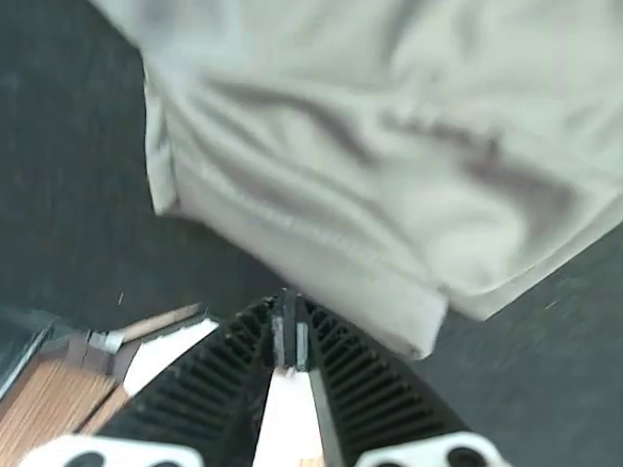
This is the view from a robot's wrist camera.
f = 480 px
The distance between the camera and the spot at pixel column 219, row 264 comes out to 20 cm.
From the camera's viewpoint, the farther of the spot at pixel column 163, row 139 and the spot at pixel column 229, row 22 is the spot at pixel column 163, row 139.
Of the spot at pixel column 179, row 189 and the spot at pixel column 617, row 369, the lower depth value goes to the spot at pixel column 179, row 189.
The distance from the camera to the spot at pixel column 546, row 70 is 14 cm.
Seen from the camera, the spot at pixel column 433, row 67 lies at a depth of 14 cm.
